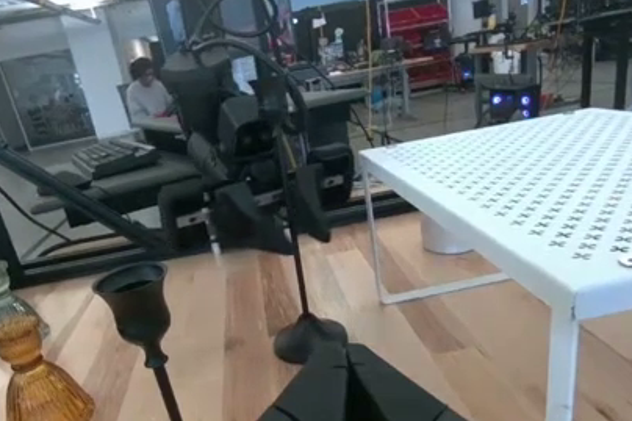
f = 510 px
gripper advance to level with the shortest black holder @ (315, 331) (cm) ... 30.7
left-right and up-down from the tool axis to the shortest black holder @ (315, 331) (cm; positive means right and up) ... 0.4, -14.4
